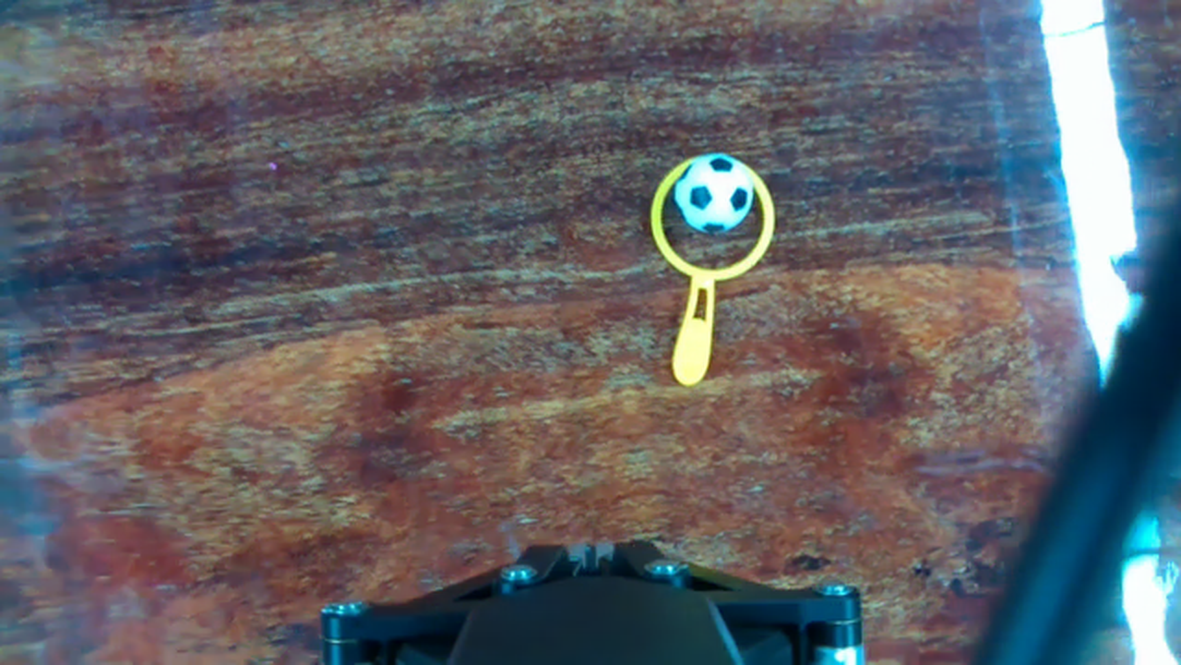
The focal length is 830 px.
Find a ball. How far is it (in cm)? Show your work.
Pixel: (715, 185)
Opposite edges: (692, 225), (739, 161)
Apparent size = sqrt((739 - 692)**2 + (225 - 161)**2) = 79 px
Real size ~ 3.5 cm
Depth = focal length * real size / apparent size = 830 * 3.5 / 79 = 36.8 cm
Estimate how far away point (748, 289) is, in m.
0.398
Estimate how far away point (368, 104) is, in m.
0.392
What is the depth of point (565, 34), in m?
0.398
